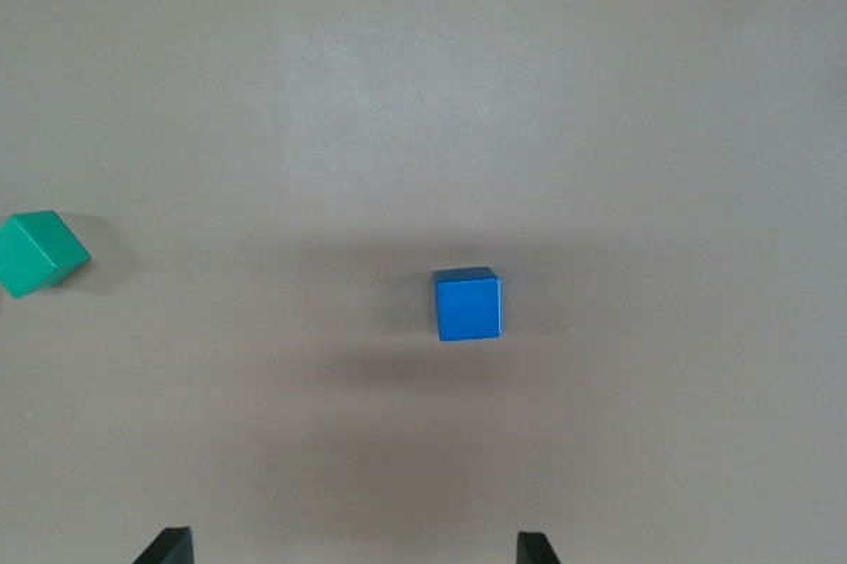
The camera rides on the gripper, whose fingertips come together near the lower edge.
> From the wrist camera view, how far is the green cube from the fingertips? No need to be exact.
403 millimeters
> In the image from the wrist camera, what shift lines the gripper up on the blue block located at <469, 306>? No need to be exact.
71 millimeters to the right, 57 millimeters up
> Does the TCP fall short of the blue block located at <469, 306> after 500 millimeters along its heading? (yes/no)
no
